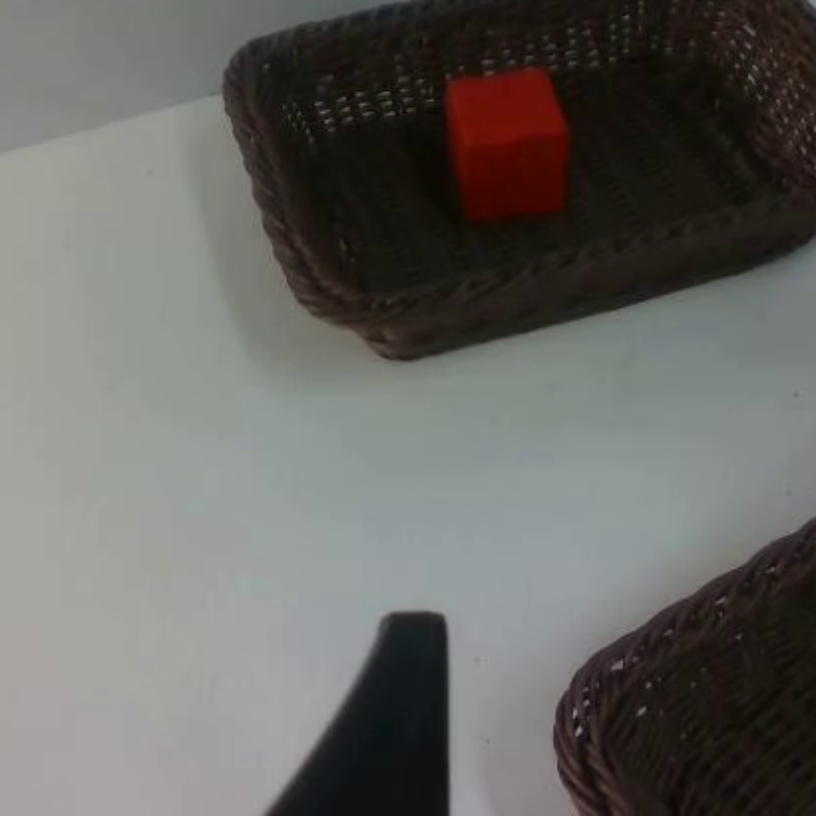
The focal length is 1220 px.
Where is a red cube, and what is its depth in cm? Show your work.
Pixel: (508, 128)
Endpoints: (500, 75), (519, 215)
Span in the image = sqrt((519 - 500)^2 + (215 - 75)^2) = 141 px
Real span ≈ 6.7 cm
Distance = focal length * real span / span in the image = 1220 * 6.7 / 141 = 58.0 cm
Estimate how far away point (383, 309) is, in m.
0.499
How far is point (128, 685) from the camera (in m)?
0.480
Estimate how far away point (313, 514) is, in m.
0.524
